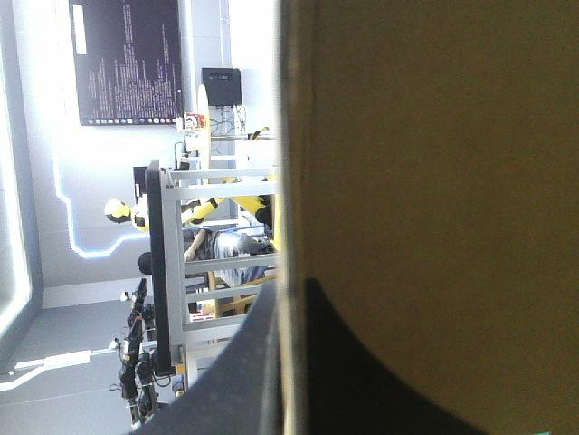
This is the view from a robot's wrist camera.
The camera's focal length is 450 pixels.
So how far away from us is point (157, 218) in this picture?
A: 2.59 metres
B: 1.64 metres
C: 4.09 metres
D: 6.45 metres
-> B
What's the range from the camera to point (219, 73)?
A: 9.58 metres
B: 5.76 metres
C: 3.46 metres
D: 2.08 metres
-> B
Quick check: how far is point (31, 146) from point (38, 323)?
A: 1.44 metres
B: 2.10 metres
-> B
